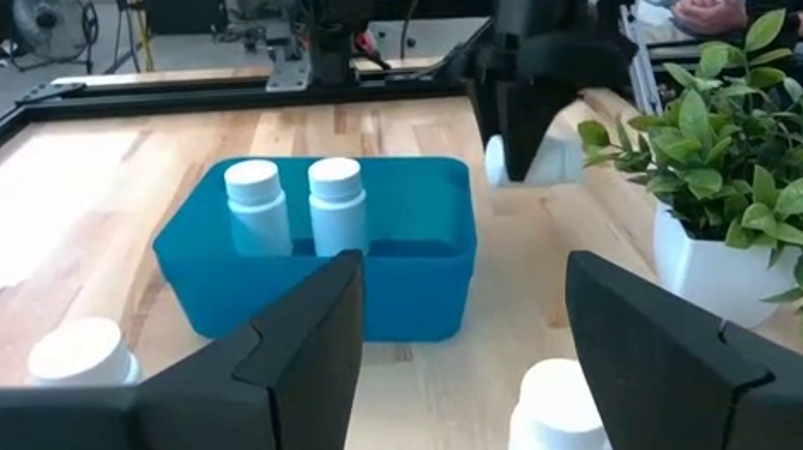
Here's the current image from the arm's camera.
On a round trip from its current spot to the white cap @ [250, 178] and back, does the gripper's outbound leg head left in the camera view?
yes
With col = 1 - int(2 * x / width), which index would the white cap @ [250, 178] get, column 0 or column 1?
column 1
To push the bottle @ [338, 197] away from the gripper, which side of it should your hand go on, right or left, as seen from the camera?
right
